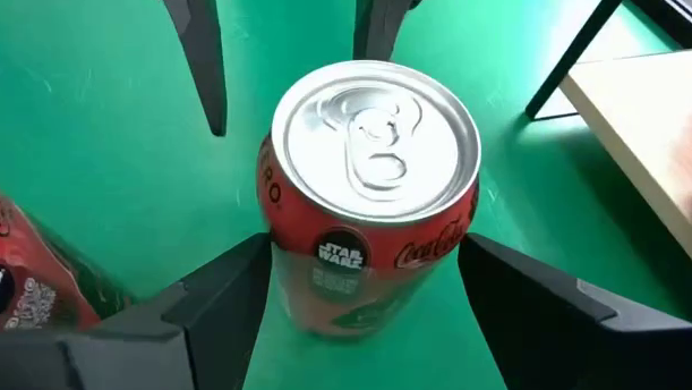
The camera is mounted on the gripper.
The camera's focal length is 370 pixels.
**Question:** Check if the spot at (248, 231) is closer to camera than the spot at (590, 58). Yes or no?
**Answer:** yes

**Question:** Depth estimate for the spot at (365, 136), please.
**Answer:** 9.3 centimeters.

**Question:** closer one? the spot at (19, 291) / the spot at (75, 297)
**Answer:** That's the spot at (19, 291).

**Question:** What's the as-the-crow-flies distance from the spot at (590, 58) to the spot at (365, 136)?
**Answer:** It's about 33.4 centimeters.

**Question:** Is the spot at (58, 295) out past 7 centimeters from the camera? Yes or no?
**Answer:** yes

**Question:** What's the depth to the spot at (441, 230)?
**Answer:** 9.0 centimeters from the camera.

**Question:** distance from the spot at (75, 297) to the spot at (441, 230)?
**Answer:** Looks like 10.6 centimeters.

